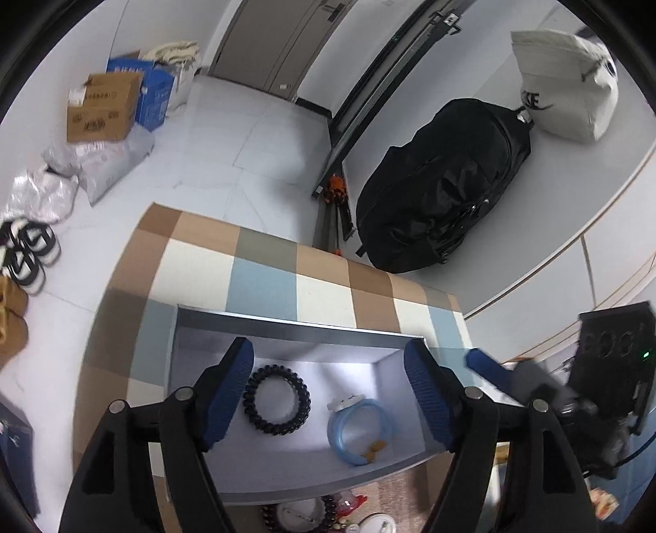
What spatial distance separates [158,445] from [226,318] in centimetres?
10.0

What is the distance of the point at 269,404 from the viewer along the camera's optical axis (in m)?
0.161

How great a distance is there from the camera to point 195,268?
19.1 centimetres

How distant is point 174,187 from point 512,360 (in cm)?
171.7

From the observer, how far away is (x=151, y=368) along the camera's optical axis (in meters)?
0.131

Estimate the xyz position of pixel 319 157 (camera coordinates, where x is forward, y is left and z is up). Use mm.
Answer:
(1391, 48, 734)

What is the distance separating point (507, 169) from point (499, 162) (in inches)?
0.85

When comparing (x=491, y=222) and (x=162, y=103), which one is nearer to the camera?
(x=491, y=222)

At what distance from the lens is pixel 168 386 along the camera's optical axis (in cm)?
9.1

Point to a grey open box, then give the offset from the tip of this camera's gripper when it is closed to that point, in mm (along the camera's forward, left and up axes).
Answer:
(286, 328), offset (12, 23, 7)

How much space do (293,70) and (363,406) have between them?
238.4 centimetres

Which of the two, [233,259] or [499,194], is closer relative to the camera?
[233,259]

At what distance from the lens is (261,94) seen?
5.484 ft

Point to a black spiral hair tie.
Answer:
(276, 403)

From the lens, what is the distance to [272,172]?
3.516 feet

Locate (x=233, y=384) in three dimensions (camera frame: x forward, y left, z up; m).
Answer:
(0.083, 0.034, -0.038)

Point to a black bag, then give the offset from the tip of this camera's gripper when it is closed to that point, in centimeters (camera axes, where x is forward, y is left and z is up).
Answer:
[443, 184], offset (26.6, -20.8, 20.5)

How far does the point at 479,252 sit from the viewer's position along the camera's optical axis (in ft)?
1.493

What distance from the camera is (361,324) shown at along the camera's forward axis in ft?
0.831

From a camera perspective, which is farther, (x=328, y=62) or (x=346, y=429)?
(x=328, y=62)
